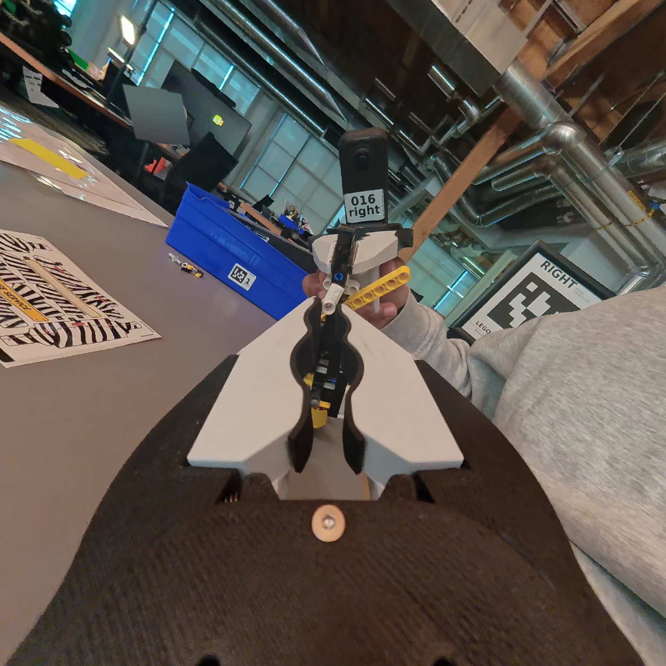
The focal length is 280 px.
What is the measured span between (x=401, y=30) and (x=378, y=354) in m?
4.417

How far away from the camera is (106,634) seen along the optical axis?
38 millimetres

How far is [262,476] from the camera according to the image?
0.060 meters

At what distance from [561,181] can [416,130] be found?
251.6 cm

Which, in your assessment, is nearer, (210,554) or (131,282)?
(210,554)

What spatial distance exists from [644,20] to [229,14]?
5.209m

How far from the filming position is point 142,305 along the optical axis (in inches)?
10.72

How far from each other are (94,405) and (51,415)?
0.065 ft

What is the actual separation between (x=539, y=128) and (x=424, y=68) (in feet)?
5.889

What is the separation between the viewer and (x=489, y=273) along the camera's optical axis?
3939mm

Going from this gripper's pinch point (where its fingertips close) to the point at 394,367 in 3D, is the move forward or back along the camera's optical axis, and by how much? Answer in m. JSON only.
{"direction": "back", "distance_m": 0.060}

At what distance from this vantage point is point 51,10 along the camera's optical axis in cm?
153.9

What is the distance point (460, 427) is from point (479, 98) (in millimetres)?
3553

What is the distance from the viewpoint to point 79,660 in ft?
0.120

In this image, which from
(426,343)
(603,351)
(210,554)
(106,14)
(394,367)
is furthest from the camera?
(106,14)

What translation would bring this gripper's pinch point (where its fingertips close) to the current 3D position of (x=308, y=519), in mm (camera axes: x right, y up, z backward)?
(-4, -48, 102)

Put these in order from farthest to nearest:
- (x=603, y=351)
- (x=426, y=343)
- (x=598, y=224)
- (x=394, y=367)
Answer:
(x=598, y=224) > (x=426, y=343) > (x=603, y=351) > (x=394, y=367)

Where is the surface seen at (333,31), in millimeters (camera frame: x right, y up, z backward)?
(7, 3958, -3671)

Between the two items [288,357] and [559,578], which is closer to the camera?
[559,578]

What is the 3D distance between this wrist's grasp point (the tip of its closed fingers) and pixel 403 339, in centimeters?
22.1

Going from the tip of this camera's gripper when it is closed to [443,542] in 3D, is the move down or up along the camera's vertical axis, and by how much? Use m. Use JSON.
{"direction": "down", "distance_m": 0.050}

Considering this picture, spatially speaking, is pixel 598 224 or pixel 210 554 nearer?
pixel 210 554

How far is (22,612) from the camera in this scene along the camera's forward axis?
90 mm

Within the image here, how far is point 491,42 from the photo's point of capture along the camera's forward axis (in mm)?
1992

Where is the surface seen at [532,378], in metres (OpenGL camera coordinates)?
(0.224, -0.051, -0.313)

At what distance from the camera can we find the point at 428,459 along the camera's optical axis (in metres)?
0.065

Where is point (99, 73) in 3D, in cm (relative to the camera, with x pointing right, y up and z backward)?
(-328.0, 364.0, -392.3)
